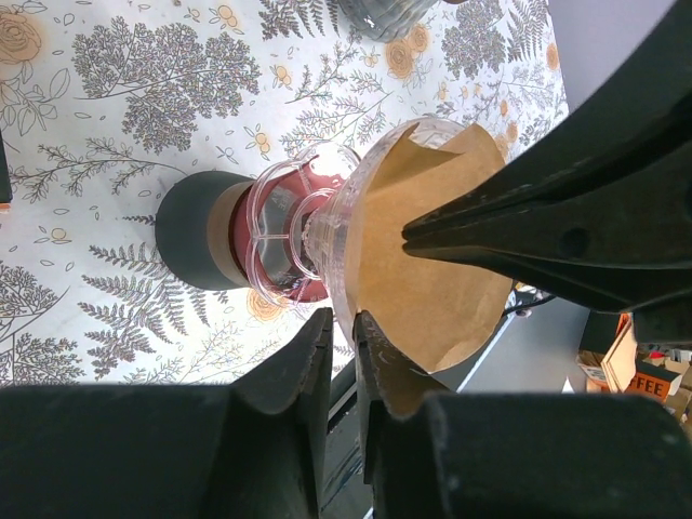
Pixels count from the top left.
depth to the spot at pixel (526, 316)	67.0 centimetres
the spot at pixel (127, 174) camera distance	28.5 centimetres
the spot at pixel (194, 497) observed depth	3.1 centimetres
